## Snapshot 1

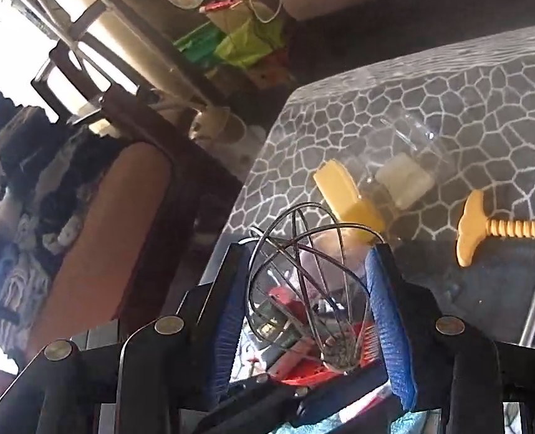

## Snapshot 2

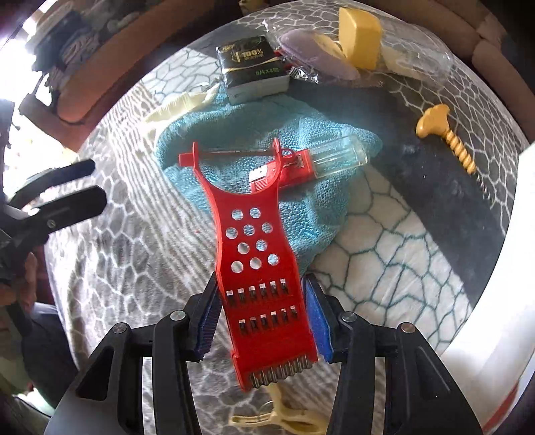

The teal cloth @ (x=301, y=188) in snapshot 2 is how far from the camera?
Estimated at 0.120 metres.
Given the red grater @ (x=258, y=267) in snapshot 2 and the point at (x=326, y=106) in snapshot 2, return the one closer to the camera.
The red grater @ (x=258, y=267) in snapshot 2, I think.
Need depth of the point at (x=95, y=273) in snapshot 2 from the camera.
About 0.146 metres.
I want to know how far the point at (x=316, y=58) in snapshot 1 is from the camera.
Depth: 1.184 metres.
